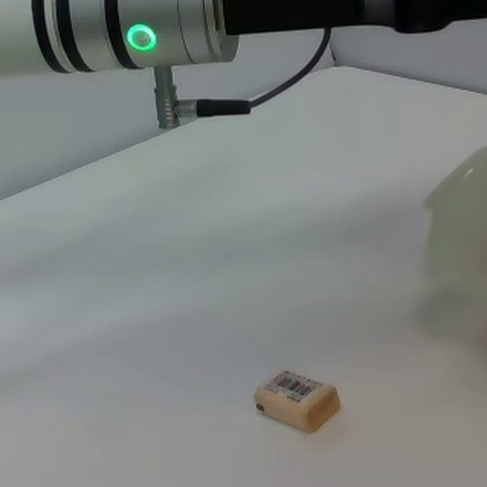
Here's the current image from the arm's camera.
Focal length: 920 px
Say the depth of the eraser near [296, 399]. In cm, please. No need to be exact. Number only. 41
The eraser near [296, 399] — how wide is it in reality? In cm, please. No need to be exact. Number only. 2
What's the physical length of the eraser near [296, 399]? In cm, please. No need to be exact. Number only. 4
